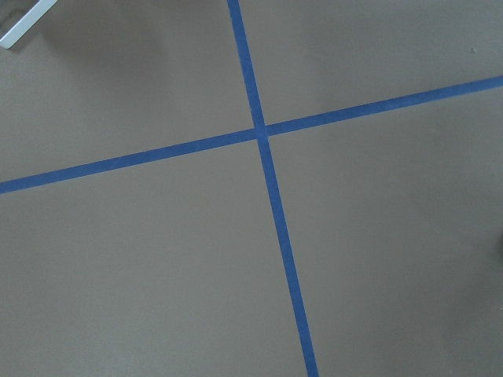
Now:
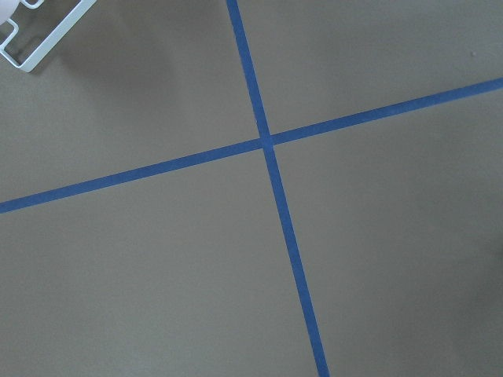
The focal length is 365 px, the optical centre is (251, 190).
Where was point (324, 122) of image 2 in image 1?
[321, 114]
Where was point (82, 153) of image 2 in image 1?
[64, 138]
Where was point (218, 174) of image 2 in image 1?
[209, 165]
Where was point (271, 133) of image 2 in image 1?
[266, 123]
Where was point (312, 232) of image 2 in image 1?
[305, 227]
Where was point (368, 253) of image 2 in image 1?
[361, 250]
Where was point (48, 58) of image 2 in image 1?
[29, 34]
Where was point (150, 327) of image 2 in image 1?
[133, 323]
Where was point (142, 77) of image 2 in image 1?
[131, 59]
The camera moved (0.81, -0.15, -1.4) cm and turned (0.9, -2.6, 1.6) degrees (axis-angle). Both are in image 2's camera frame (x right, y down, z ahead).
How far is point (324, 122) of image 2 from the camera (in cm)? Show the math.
Same point in image 1: (321, 114)
Lens distortion: small
With the camera's turn undone = (321, 114) rotated by (-0.9, 2.6, -1.6) degrees = (336, 117)
Disparity in x = 336 − 324 = 12 px
Pixels from centre = 336 − 251 = 85 px
Depth = (focal length × move right − pixels from centre × move ahead) ÷ disparity = (365 × 0.81 − 85 × (-1.4)) ÷ 12 = (295.65 − (-119)) ÷ 12 = 414.65 ÷ 12 = 34.6 cm
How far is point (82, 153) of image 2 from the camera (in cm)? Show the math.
Same point in image 1: (64, 138)
Lens distortion: small
With the camera's turn undone = (64, 138) rotated by (-0.9, 2.6, -1.6) degrees = (84, 150)
Disparity in y = 150 − 153 = -3 px, too small to triangulate
Depth by eye ≈ 34.8 cm
